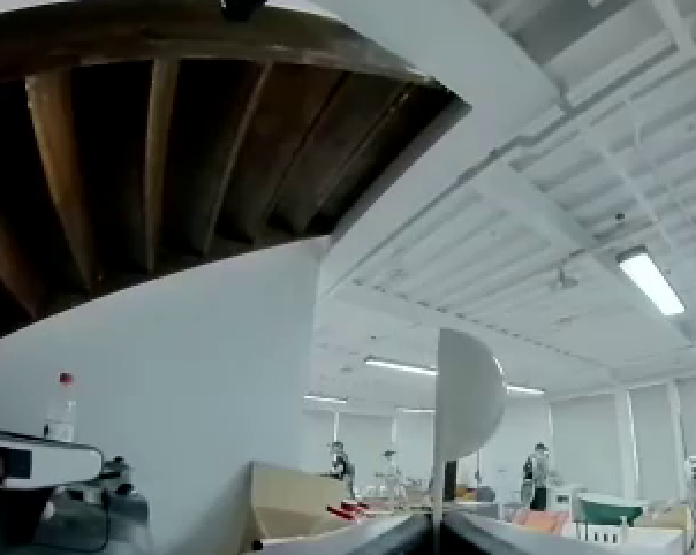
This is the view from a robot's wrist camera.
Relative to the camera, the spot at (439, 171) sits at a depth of 1.5 m.
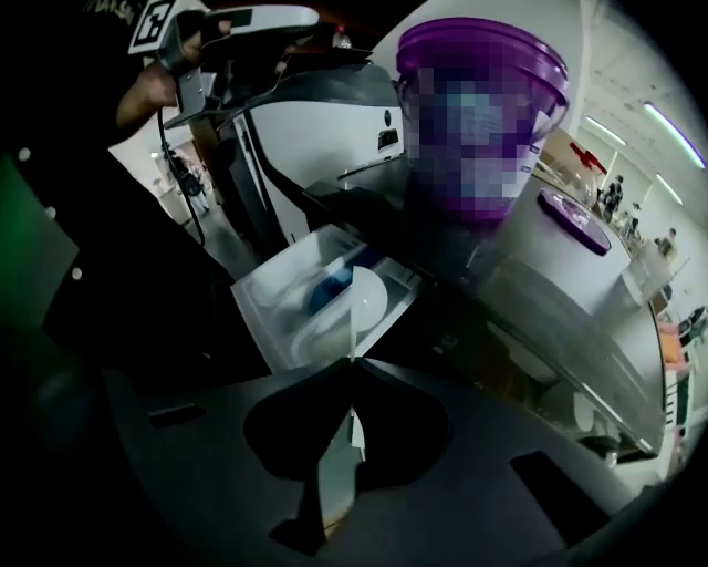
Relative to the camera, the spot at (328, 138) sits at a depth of 0.3 m.
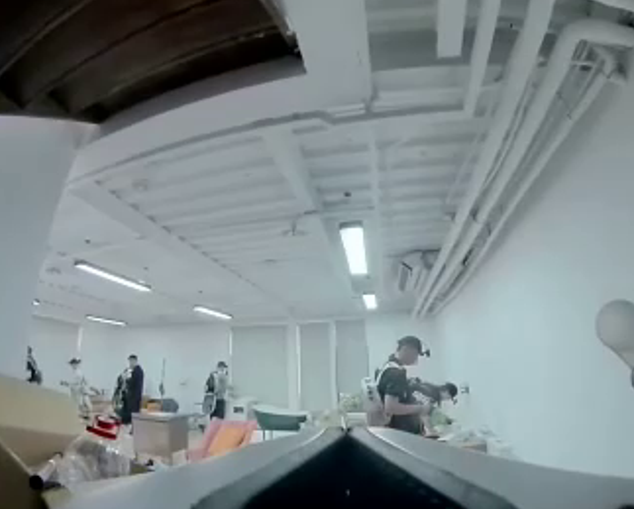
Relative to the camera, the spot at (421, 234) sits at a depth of 3.1 m.
